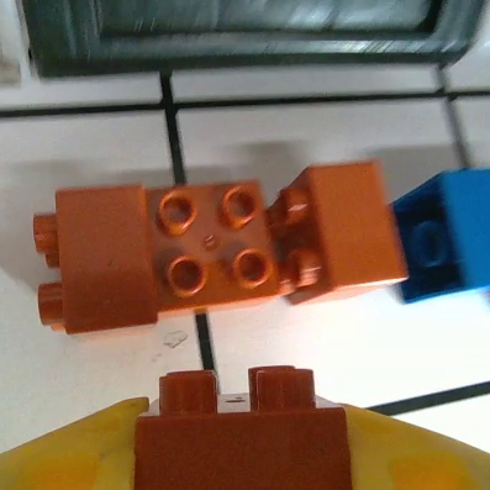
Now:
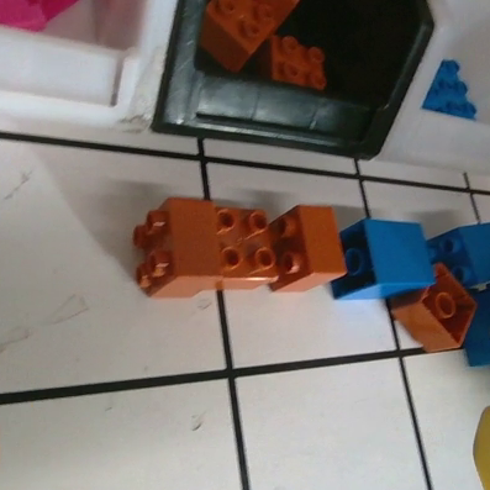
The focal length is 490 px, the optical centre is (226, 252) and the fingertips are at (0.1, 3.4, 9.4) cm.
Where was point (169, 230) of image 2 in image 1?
[58, 247]
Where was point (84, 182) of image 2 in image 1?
out of view
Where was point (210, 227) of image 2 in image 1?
[133, 232]
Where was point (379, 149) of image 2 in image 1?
[472, 41]
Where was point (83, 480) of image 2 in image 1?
out of view
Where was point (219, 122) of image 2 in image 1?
[153, 43]
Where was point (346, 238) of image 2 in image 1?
[407, 211]
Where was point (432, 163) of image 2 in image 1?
out of view
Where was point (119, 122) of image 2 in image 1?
out of view
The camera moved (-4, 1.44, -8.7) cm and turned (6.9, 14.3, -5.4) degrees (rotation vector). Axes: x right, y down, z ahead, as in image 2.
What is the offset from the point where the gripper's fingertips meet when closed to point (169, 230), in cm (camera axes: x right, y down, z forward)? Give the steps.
Match in image 1: (58, 247)
Lens distortion: small
Without the rotation = (58, 247) rotated by (-6.9, -14.3, 5.4) degrees = (-98, 285)
Disparity in x = -98 - 169 = -267 px
Pixels from centre = -98 - 226 = -324 px
Depth = (focal length × move right - pixels from centre × move ahead) / disparity = (490 × (-4) - (-324) × (-8.7)) / (-267) = (-1960 - 2818.8) / (-267) = -4778.8 / (-267) = 17.9 cm
Right of the camera = (x - centre x) × depth / focal length = (169 - 226) × 17.9 / 490 = -2.1 cm
Down from the camera = (y - centre y) × depth / focal length = (230 - 252) × 17.9 / 490 = -0.8 cm
From the fingertips = (right, down, depth) - fingertips = (-2.1, -0.8, 17.9) - (0.1, 3.4, 9.4) = (-2.2, -4.2, 8.5) cm
Between the fingers? no
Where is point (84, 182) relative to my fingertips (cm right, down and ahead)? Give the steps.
Match in image 1: out of view, so can't triangulate
Depth by eye ≈ 20.1 cm
Right of the camera = (x - centre x) × depth / focal length = (84 - 226) × 20.1 / 490 = -5.8 cm
Down from the camera = (y - centre y) × depth / focal length = (182 - 252) × 20.1 / 490 = -2.9 cm
From the fingertips = (right, down, depth) - fingertips = (-5.8, -2.9, 20.1) - (0.1, 3.4, 9.4) = (-5.9, -6.3, 10.7) cm
Between the fingers? no
